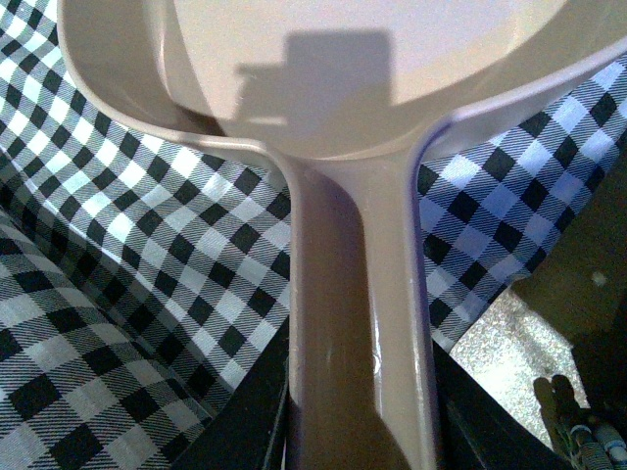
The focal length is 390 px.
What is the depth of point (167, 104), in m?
0.182
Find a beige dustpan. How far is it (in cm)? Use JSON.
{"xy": [331, 95], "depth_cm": 17.1}
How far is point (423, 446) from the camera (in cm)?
7.0
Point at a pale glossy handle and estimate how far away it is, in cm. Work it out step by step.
Location: (362, 389)
Edges: (291, 314), (427, 314)
Size in pixels = 427 − 291 = 136 px
Actual size ≈ 2.7 cm
Distance from the camera = focal length × actual size ÷ size in pixels = 390 × 2.7 ÷ 136 = 7.7 cm
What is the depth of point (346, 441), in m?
0.076
